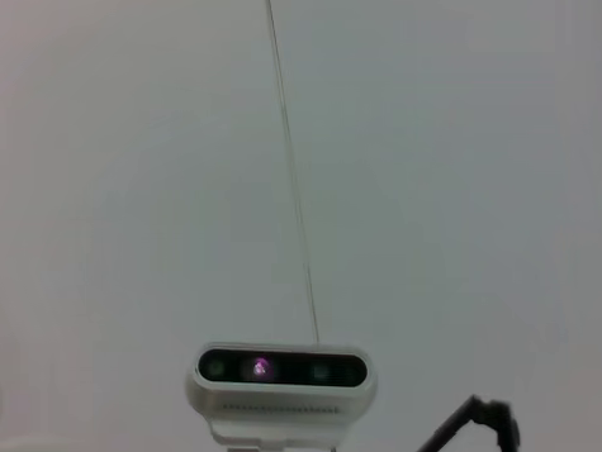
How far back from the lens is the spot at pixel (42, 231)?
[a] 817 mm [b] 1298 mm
a
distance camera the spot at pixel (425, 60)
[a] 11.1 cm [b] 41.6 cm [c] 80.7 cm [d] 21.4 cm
c
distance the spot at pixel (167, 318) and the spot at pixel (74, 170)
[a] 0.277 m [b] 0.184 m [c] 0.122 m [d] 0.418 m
b
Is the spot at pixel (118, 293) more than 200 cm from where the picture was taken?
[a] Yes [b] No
b
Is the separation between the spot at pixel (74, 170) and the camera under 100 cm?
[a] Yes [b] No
a
